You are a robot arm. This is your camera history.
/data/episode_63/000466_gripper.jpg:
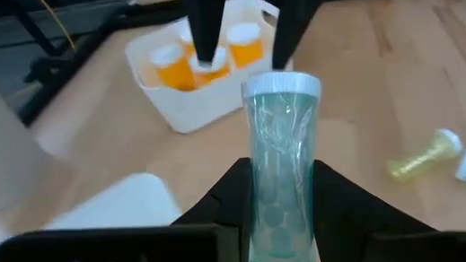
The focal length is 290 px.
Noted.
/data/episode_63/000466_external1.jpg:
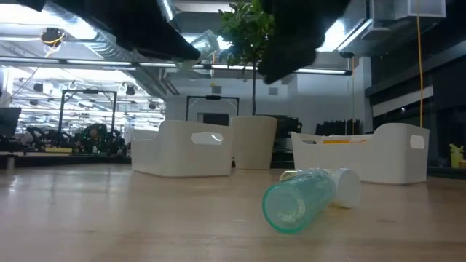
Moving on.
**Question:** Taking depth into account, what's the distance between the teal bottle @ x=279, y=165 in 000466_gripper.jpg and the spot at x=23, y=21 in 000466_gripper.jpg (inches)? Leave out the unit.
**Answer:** 129.5

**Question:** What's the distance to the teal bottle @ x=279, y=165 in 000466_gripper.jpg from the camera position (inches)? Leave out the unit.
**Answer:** 3.6

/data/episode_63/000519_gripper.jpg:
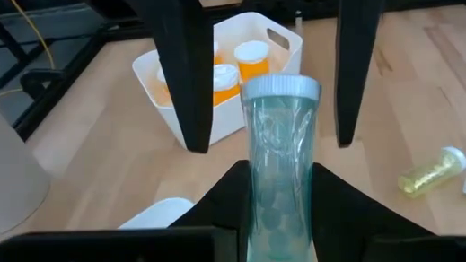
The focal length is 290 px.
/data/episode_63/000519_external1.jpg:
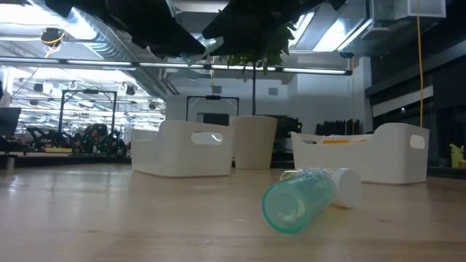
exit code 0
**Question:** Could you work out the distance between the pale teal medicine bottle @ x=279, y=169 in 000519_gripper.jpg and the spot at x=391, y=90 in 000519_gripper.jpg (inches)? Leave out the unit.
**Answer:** 13.9

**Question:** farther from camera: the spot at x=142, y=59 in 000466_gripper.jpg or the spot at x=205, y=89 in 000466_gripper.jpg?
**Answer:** spot at x=142, y=59 in 000466_gripper.jpg

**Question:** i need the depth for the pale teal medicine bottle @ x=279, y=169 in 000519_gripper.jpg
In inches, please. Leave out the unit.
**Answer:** 3.6

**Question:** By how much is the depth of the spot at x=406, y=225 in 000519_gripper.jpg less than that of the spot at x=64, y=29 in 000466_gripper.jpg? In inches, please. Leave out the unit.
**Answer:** 115.4

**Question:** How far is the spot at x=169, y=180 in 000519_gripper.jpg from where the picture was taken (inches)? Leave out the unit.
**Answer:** 13.8

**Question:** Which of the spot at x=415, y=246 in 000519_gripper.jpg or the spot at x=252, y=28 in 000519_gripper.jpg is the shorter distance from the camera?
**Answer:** spot at x=415, y=246 in 000519_gripper.jpg

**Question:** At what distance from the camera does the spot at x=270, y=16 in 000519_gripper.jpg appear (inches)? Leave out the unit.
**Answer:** 22.1

